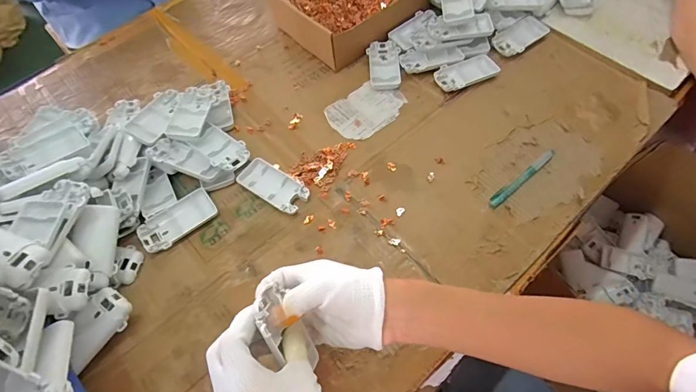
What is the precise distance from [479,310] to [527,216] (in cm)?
19.6

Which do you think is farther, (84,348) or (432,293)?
(84,348)

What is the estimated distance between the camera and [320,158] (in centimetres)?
54.2

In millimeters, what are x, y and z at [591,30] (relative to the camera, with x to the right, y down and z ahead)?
(386, -261, 633)

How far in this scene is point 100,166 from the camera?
49.2cm

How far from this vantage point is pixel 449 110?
1.881 feet

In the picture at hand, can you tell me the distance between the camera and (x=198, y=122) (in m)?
0.53

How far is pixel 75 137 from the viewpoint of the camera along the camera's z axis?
53.0 centimetres

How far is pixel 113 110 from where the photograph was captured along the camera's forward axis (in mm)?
597

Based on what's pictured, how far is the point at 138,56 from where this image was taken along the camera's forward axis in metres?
0.67

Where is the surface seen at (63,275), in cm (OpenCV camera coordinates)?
(-28.1, 7.8, 39.5)

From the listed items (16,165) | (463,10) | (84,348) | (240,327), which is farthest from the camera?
(463,10)

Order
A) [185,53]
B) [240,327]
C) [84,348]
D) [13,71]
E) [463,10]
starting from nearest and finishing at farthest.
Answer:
1. [240,327]
2. [84,348]
3. [463,10]
4. [185,53]
5. [13,71]

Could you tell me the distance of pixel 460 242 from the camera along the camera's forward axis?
18.94 inches

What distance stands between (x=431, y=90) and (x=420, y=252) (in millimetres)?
254

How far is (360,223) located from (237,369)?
23.7cm

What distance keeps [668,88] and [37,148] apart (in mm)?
850

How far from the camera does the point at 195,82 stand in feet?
2.04

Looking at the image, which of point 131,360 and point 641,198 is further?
point 641,198

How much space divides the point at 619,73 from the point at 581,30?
101 mm

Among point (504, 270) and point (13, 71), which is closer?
point (504, 270)

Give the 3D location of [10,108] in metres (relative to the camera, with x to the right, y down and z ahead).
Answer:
(-0.530, -0.138, 0.628)

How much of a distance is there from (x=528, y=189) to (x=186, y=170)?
1.432 ft
